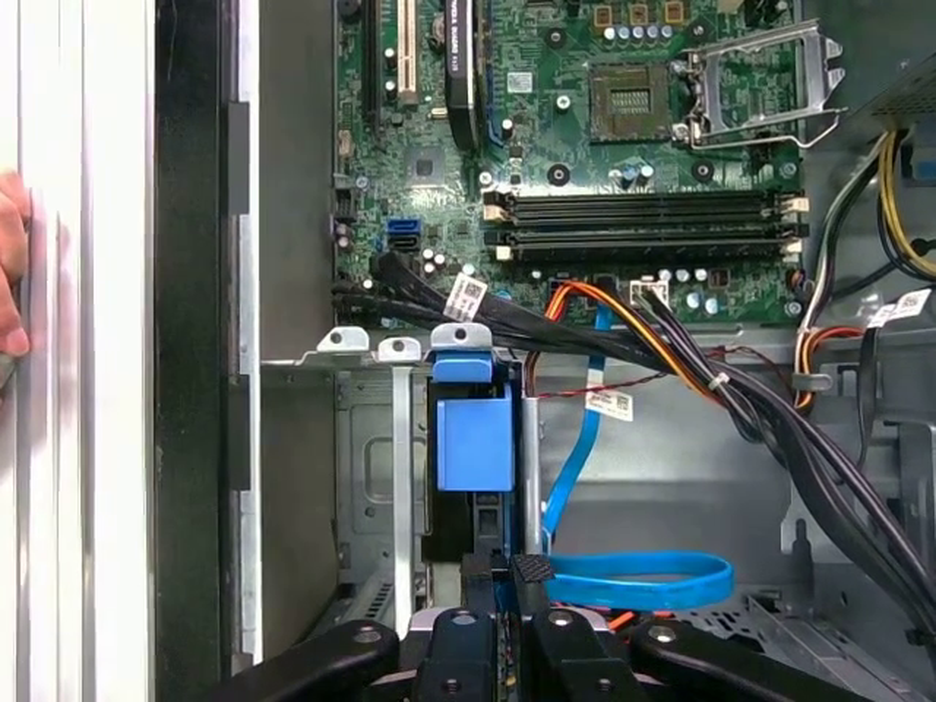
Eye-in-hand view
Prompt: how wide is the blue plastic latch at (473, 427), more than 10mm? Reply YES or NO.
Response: YES

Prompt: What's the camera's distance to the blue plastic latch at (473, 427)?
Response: roughly 165mm

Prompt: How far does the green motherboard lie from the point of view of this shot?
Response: roughly 308mm

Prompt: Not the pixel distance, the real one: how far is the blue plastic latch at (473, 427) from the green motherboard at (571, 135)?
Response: roughly 206mm

